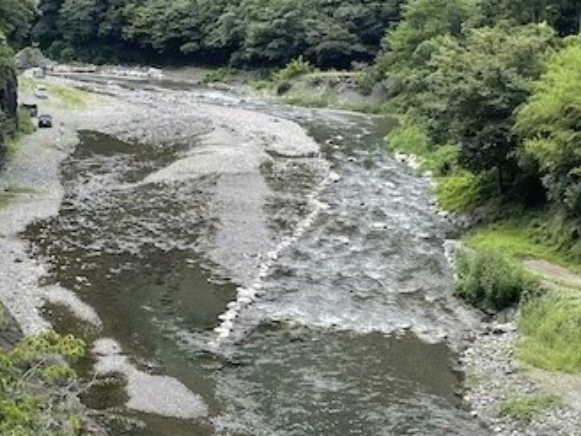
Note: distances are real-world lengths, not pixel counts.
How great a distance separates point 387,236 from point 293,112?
29588 mm

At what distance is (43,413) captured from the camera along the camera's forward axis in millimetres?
14383

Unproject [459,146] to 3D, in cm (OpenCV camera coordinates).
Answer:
(537, -231, 3271)

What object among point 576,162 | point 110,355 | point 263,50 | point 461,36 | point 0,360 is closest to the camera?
point 0,360

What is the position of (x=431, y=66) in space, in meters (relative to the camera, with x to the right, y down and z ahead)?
(6.69, -7.30, 48.80)

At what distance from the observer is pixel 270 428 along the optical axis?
16.5 m

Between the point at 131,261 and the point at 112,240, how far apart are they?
2248 millimetres

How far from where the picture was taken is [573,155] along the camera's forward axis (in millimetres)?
27988

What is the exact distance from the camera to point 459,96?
3176cm

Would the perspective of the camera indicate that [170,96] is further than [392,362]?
Yes

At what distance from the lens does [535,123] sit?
29571 mm

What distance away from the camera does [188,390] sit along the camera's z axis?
1765 cm

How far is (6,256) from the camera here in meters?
25.0

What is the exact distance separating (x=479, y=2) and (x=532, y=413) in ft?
139

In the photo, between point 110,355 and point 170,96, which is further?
point 170,96

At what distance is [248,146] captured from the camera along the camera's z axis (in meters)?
44.1

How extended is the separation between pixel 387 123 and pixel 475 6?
8159 mm

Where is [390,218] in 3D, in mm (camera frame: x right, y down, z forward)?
(3158, 30, 32347)

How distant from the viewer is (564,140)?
2812 cm

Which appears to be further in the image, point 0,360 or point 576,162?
point 576,162

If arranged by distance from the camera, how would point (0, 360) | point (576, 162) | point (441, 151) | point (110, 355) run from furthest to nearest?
point (441, 151) > point (576, 162) > point (110, 355) > point (0, 360)

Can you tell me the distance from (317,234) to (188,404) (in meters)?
13.1

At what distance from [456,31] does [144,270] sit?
3632cm
